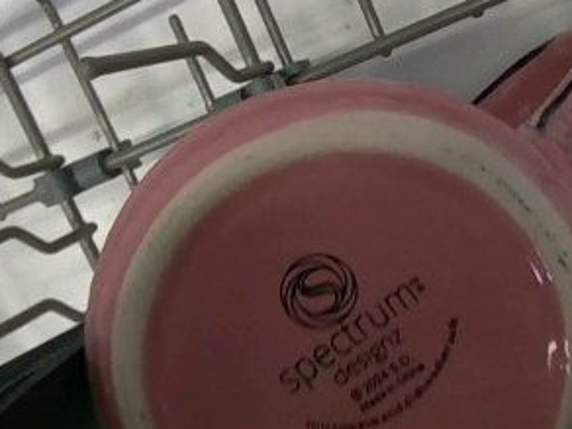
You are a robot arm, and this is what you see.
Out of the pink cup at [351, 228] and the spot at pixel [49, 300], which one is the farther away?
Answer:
The spot at pixel [49, 300], it's more distant.
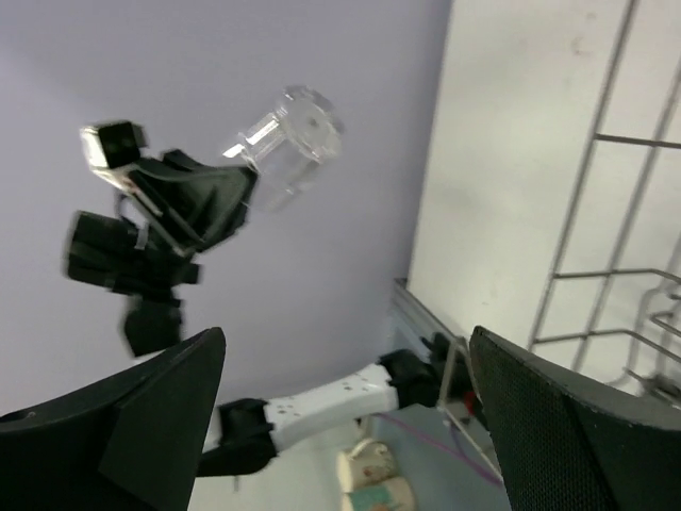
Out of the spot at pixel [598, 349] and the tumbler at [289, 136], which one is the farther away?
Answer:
The spot at pixel [598, 349], it's more distant.
